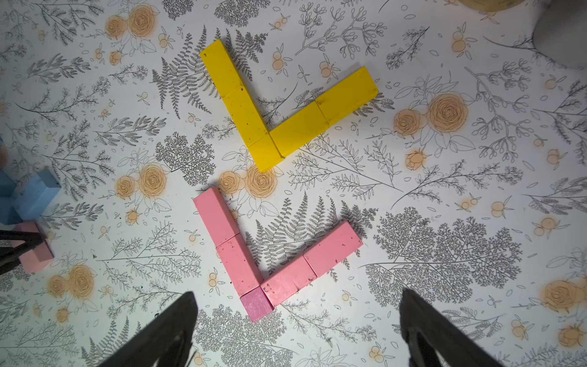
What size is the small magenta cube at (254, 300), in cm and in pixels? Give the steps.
Real size ≈ 3.0 cm
Endpoints: (249, 292), (263, 316)
Apparent size = √((263 - 249)² + (316 - 292)²) = 28 px
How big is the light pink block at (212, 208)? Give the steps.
Real size ≈ 6.0 cm
Endpoints: (204, 192), (228, 239)
Apparent size = √((228 - 204)² + (239 - 192)²) = 53 px
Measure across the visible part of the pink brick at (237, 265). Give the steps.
Real size ≈ 3.3 cm
Endpoints: (227, 271), (253, 258)
Apparent size = √((253 - 227)² + (271 - 258)²) = 29 px
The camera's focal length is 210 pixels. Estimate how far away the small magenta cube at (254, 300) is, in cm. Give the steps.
Depth = focal length × real size / apparent size = 210 × 3.0 / 28 = 22.5 cm
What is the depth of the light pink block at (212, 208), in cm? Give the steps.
Depth = focal length × real size / apparent size = 210 × 6.0 / 53 = 23.8 cm
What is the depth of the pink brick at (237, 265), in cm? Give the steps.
Depth = focal length × real size / apparent size = 210 × 3.3 / 29 = 23.9 cm
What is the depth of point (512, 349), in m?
0.215
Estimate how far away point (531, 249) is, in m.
0.212
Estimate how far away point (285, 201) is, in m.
0.249
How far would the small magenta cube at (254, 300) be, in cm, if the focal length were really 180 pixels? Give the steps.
Depth = focal length × real size / apparent size = 180 × 3.0 / 28 = 19.3 cm
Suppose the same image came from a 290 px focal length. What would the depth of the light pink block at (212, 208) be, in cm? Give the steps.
Depth = focal length × real size / apparent size = 290 × 6.0 / 53 = 32.8 cm
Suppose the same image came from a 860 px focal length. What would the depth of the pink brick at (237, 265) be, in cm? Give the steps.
Depth = focal length × real size / apparent size = 860 × 3.3 / 29 = 97.9 cm
